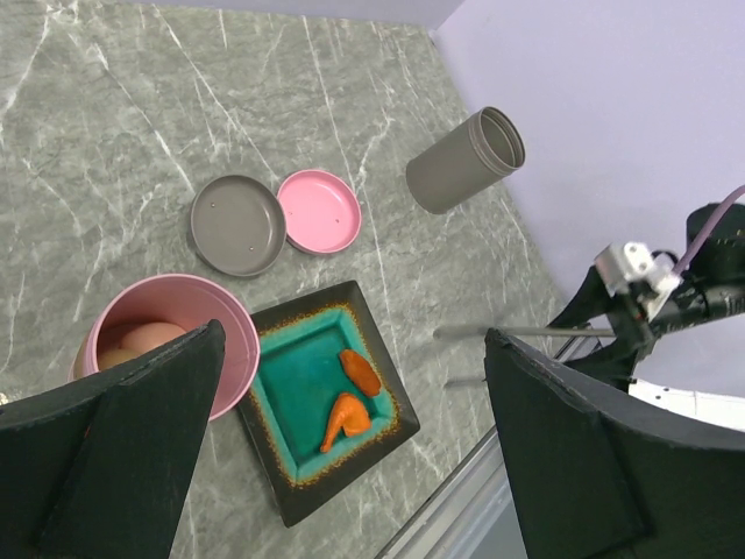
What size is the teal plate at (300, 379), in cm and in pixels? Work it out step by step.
Physical size: about 20.6 cm
Endpoints: (284, 304), (354, 478)
Size in pixels = sqrt((354 - 284)^2 + (478 - 304)^2) = 188 px
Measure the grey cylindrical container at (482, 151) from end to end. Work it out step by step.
Physical size: about 18.6 cm
Endpoints: (413, 196), (516, 128)
Size in pixels = sqrt((516 - 413)^2 + (196 - 128)^2) = 123 px
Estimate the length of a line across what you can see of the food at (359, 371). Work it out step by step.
Physical size: about 6.6 cm
Endpoints: (341, 352), (378, 390)
Size in pixels = sqrt((378 - 341)^2 + (390 - 352)^2) = 53 px
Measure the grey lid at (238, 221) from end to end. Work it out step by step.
Physical size: about 11.1 cm
Endpoints: (238, 176), (238, 275)
Size in pixels = 275 - 176 = 99 px
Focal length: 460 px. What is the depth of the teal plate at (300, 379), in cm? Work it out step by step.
Distance from the camera = focal length * physical size / size in pixels = 460 * 20.6 / 188 = 50.4 cm
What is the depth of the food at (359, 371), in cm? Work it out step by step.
Distance from the camera = focal length * physical size / size in pixels = 460 * 6.6 / 53 = 57.3 cm
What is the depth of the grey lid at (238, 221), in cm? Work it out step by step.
Distance from the camera = focal length * physical size / size in pixels = 460 * 11.1 / 99 = 51.6 cm
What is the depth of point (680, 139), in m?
0.749
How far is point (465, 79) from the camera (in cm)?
97.0
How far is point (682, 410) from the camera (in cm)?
59.1
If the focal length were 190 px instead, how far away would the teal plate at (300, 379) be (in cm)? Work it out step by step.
Distance from the camera = focal length * physical size / size in pixels = 190 * 20.6 / 188 = 20.8 cm
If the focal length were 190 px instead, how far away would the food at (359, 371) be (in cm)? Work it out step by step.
Distance from the camera = focal length * physical size / size in pixels = 190 * 6.6 / 53 = 23.7 cm
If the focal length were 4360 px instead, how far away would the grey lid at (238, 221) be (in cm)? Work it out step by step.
Distance from the camera = focal length * physical size / size in pixels = 4360 * 11.1 / 99 = 488.8 cm
